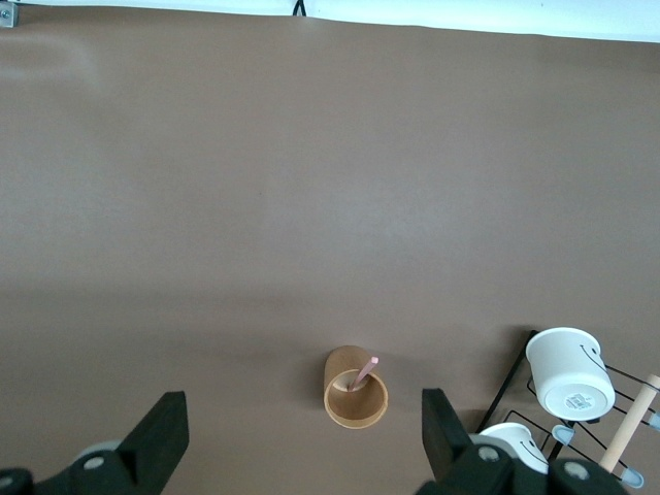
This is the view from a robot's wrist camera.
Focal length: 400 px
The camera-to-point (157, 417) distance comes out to 126 mm.
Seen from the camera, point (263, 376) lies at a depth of 637 mm.
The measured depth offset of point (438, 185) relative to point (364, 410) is 90 mm.
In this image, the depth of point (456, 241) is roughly 641 mm.
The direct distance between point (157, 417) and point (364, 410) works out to 466 mm.
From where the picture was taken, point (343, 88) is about 633 mm away.
